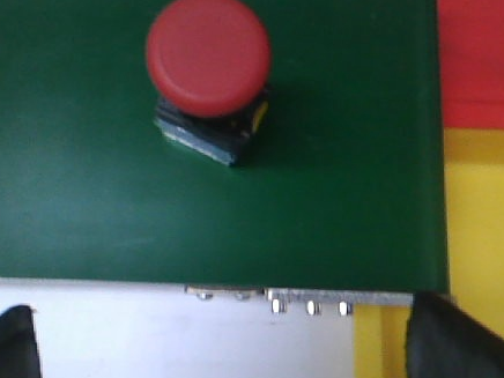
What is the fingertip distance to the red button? 95 millimetres
